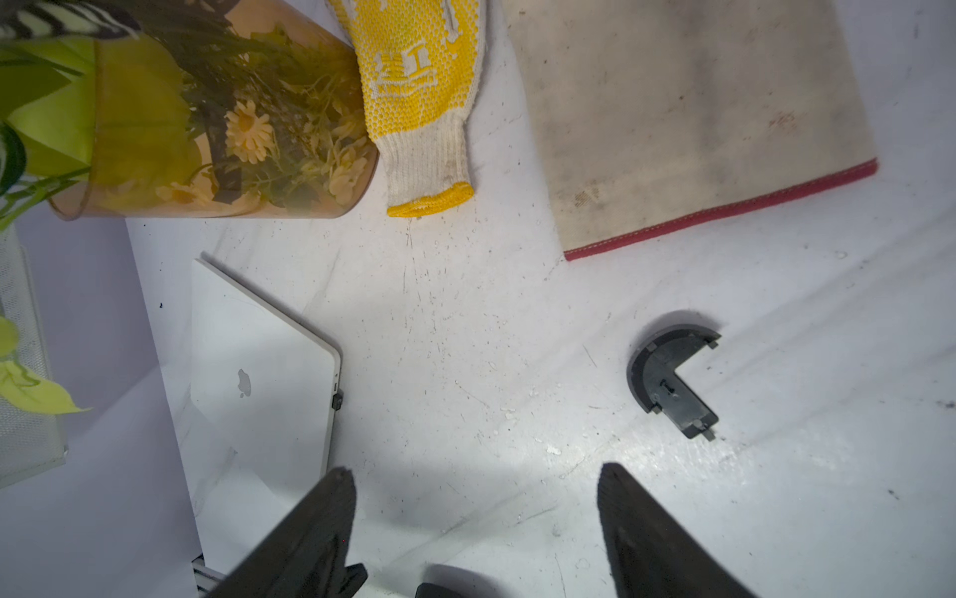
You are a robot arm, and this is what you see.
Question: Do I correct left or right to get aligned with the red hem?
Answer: right

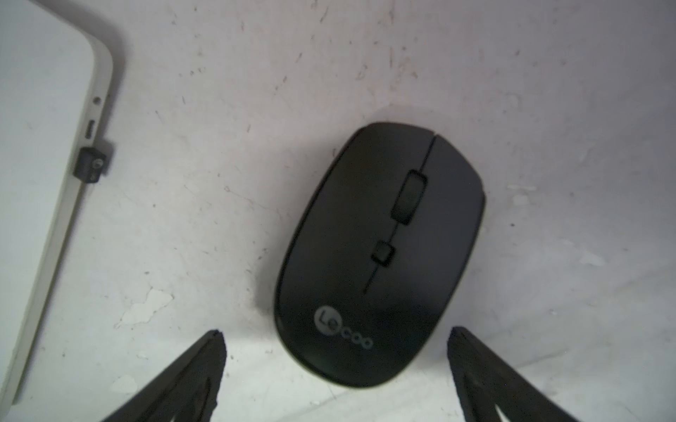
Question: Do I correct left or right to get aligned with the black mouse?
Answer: right

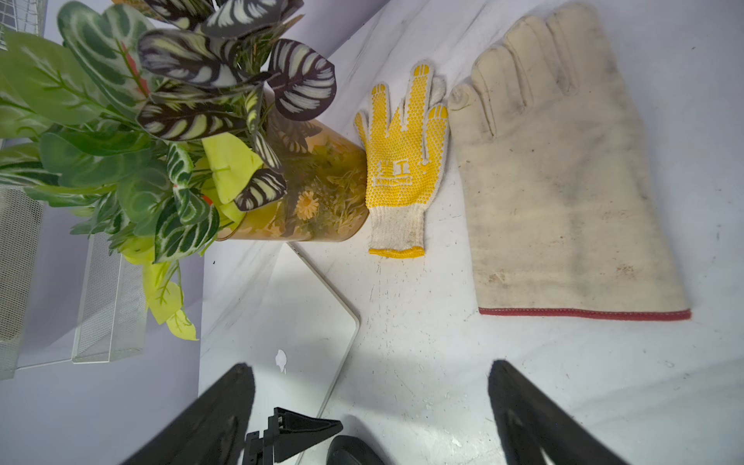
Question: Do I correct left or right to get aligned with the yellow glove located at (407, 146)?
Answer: right

